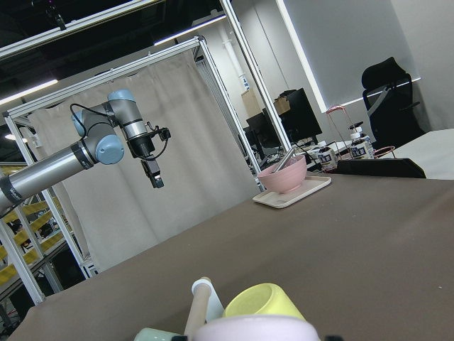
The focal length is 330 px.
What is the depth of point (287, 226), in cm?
87.8
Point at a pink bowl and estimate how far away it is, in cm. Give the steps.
Location: (287, 179)
Opposite edges: (264, 184), (306, 169)
Apparent span = sqrt((306 - 264)^2 + (184 - 169)^2) = 45 px
Physical span ≈ 16.4 cm
Distance = focal length * physical span / apparent span = 330 * 16.4 / 45 = 120.3 cm
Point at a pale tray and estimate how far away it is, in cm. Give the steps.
Location: (278, 200)
Opposite edges: (262, 203), (330, 179)
Apparent span = sqrt((330 - 262)^2 + (203 - 179)^2) = 72 px
Physical span ≈ 25.0 cm
Distance = focal length * physical span / apparent span = 330 * 25.0 / 72 = 114.6 cm
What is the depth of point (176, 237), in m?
1.316
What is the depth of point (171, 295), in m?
0.777
